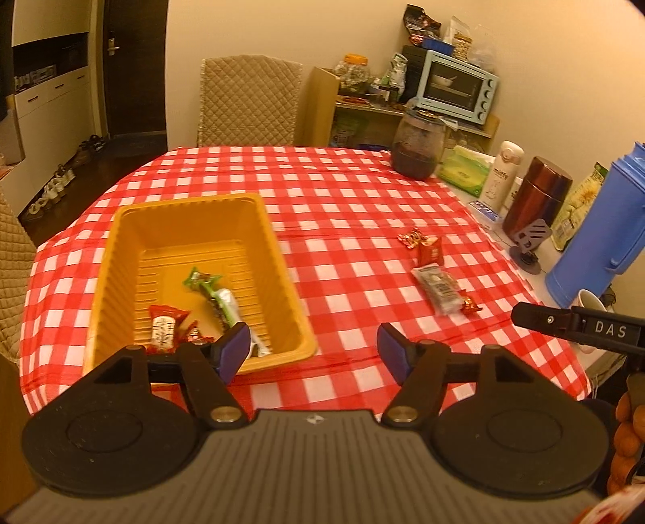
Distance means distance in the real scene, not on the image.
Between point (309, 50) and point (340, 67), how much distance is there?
186 millimetres

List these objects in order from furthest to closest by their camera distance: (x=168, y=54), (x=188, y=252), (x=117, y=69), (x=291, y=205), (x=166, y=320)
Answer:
(x=117, y=69)
(x=168, y=54)
(x=291, y=205)
(x=188, y=252)
(x=166, y=320)

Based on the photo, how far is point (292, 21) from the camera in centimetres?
112.3

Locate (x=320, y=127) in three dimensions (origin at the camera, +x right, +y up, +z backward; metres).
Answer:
(0.031, 0.566, -1.261)

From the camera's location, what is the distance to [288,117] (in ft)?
4.08

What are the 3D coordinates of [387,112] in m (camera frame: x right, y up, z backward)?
(0.315, 0.609, -1.161)

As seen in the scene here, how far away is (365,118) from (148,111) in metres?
2.38

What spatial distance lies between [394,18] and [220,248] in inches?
60.43

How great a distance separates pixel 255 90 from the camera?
113.6cm

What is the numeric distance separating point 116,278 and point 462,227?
2.031 ft

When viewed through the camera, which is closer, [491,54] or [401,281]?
[401,281]

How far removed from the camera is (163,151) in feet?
7.87

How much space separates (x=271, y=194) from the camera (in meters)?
0.56

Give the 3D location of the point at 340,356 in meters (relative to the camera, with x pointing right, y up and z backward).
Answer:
(0.031, -0.115, -0.325)

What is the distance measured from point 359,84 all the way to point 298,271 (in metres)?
1.15

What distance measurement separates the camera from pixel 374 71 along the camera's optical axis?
135.1 cm

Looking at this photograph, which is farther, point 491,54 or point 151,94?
point 151,94

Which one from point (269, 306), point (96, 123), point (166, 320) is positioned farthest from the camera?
point (96, 123)

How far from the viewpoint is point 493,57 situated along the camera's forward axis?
43.93 inches

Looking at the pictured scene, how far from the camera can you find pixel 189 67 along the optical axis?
1.17m

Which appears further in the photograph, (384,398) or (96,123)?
(96,123)

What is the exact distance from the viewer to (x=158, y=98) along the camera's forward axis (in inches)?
96.97

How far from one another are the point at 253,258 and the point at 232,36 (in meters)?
1.30
